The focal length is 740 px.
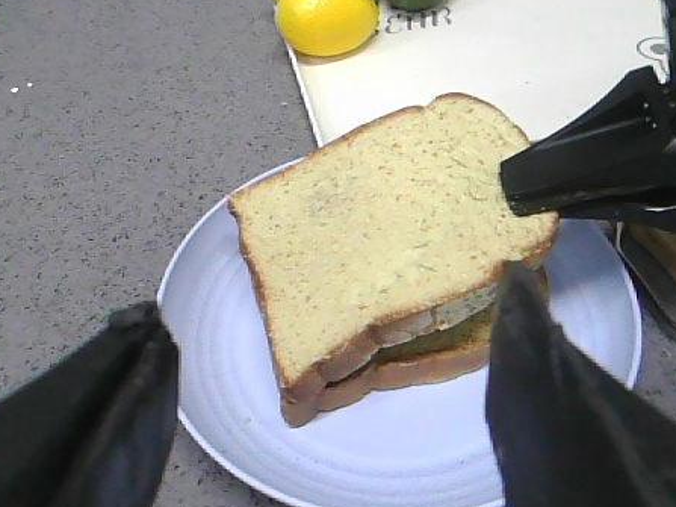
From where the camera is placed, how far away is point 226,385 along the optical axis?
345 millimetres

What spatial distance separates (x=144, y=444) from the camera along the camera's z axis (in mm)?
100

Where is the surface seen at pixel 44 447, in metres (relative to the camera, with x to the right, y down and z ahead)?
(-0.029, 0.019, 0.076)

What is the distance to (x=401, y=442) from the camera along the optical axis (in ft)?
1.07

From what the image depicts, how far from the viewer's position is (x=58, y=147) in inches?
19.70

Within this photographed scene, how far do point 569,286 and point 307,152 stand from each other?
19.2 cm

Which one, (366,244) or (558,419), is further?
(366,244)

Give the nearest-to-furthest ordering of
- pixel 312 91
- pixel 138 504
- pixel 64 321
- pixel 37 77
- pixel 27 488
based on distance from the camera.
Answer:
1. pixel 27 488
2. pixel 138 504
3. pixel 64 321
4. pixel 312 91
5. pixel 37 77

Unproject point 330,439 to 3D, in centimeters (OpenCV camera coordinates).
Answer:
(-0.3, 8.0, 33.0)

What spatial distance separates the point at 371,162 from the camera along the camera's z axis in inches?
14.04

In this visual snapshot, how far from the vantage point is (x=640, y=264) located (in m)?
0.39

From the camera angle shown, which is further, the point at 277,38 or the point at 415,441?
the point at 277,38

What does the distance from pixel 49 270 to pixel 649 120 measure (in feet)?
1.04

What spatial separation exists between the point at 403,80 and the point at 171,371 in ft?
1.48

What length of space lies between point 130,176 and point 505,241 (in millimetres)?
261

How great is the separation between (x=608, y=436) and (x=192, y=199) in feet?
1.29

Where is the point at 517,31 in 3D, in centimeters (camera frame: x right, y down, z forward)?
(14.2, -17.5, 57.3)

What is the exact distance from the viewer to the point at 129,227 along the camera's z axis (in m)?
0.44

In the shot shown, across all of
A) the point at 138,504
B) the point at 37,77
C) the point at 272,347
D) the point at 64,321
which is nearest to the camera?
the point at 138,504

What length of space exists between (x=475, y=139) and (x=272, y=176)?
10.0cm

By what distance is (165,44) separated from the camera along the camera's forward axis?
0.59 metres

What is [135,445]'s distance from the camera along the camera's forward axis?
0.10 m

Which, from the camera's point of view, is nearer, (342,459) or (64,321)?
(342,459)
